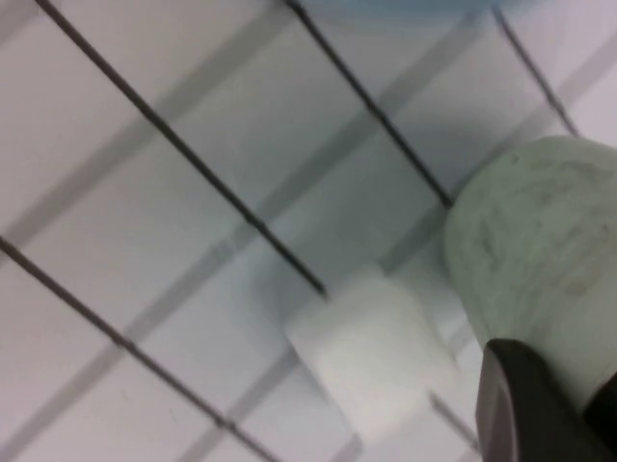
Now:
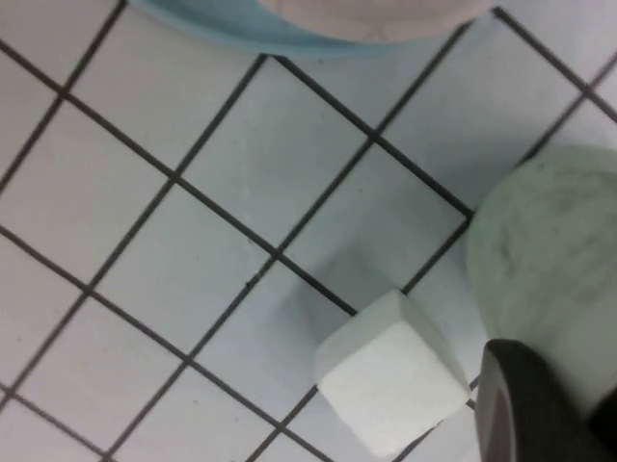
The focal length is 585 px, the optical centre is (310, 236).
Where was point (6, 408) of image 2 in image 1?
out of view
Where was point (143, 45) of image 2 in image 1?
out of view
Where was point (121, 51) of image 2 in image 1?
out of view
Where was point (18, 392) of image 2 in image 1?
out of view
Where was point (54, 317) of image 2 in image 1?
out of view
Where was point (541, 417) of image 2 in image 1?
on the gripper
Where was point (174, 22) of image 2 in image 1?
out of view
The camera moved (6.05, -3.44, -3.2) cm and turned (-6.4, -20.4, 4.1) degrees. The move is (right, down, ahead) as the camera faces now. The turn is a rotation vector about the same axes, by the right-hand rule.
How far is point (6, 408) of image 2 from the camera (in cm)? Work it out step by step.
Same point in image 1: out of view, so can't triangulate
Estimated depth ≈ 22.6 cm
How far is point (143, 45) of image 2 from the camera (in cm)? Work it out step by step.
Same point in image 1: out of view, so can't triangulate
Estimated depth ≈ 19.8 cm
